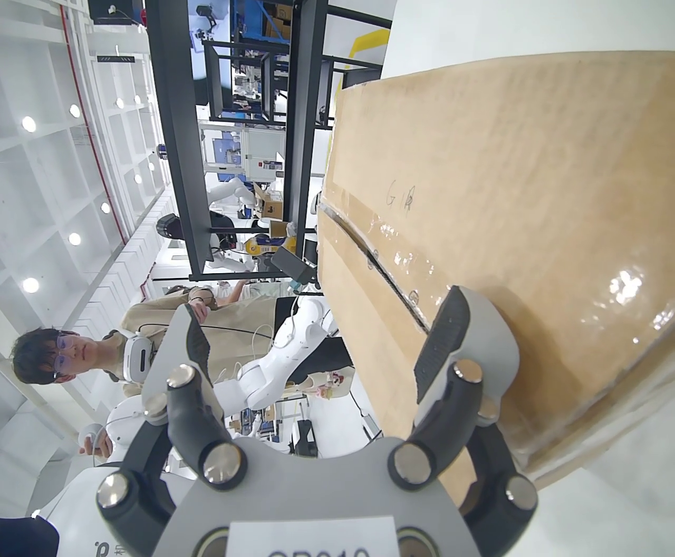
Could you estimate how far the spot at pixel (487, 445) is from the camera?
It's about 7.4 cm away.
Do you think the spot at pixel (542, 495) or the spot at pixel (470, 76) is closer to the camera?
the spot at pixel (470, 76)
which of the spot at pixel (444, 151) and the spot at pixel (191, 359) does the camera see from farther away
It would be the spot at pixel (444, 151).
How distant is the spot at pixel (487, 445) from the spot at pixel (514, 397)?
I get 2.9 cm.
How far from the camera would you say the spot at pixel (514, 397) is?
I'd estimate 9.2 cm.
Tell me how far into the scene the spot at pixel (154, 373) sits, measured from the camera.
The depth is 8.3 cm.
